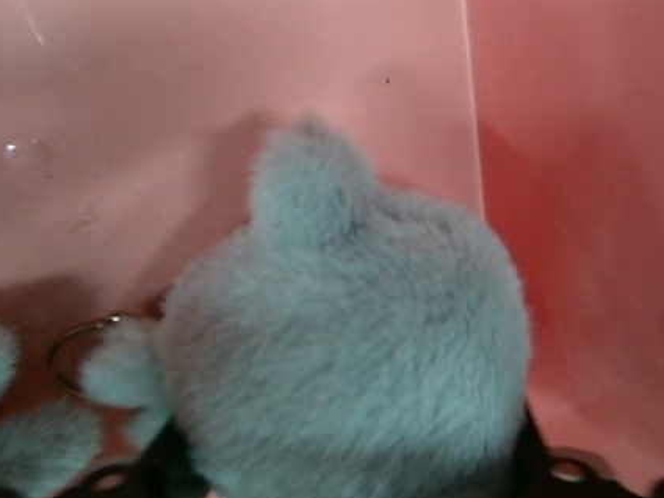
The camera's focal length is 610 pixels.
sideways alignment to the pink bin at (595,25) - 5 centimeters right
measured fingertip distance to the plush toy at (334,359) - 6 centimeters
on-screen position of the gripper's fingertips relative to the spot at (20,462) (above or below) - above
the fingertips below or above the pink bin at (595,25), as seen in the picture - below
